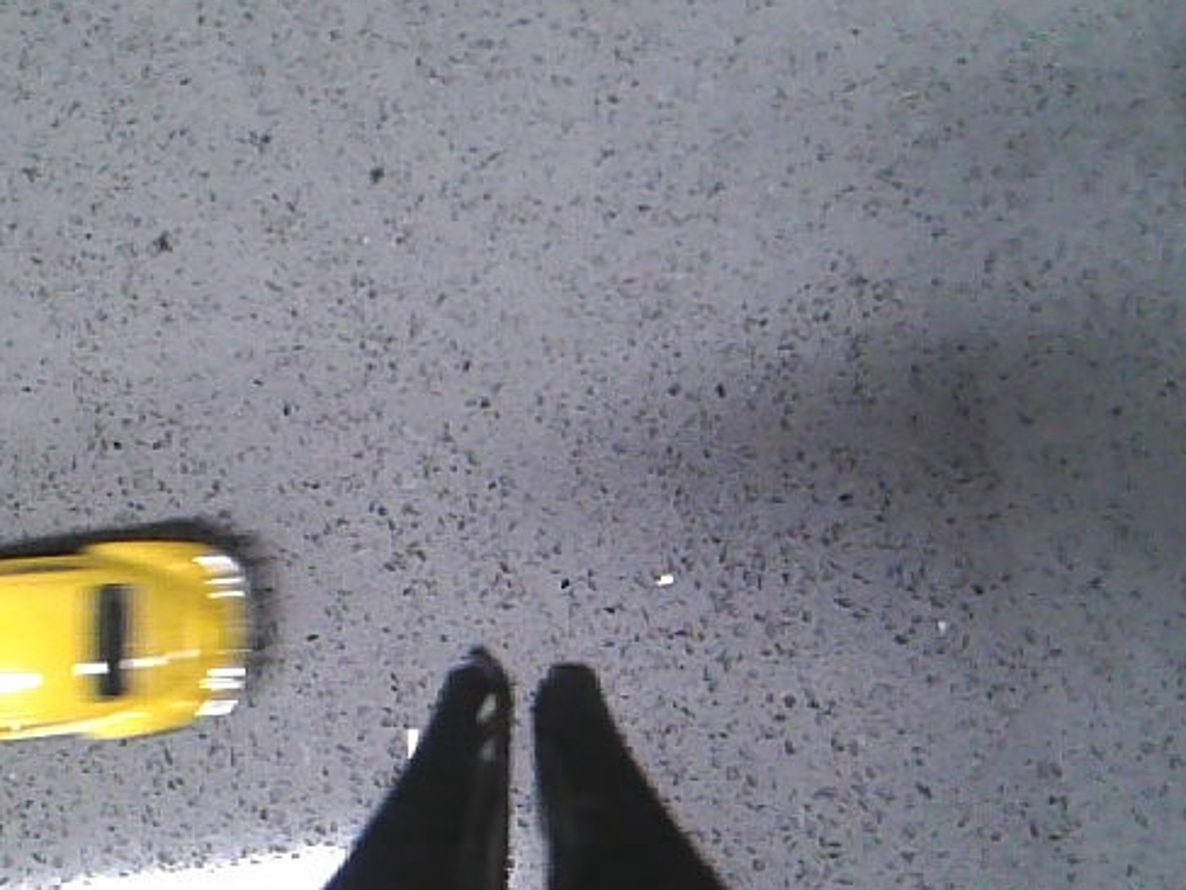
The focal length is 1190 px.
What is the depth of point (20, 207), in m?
0.326
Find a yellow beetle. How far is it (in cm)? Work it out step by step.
Location: (100, 638)
Endpoints: (16, 561), (29, 736)
Span in the image = sqrt((29 - 16)**2 + (736 - 561)**2) = 175 px
Real span ~ 4.1 cm
Depth = focal length * real span / span in the image = 1190 * 4.1 / 175 = 27.9 cm
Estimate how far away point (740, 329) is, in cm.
29.8
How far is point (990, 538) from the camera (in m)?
0.284
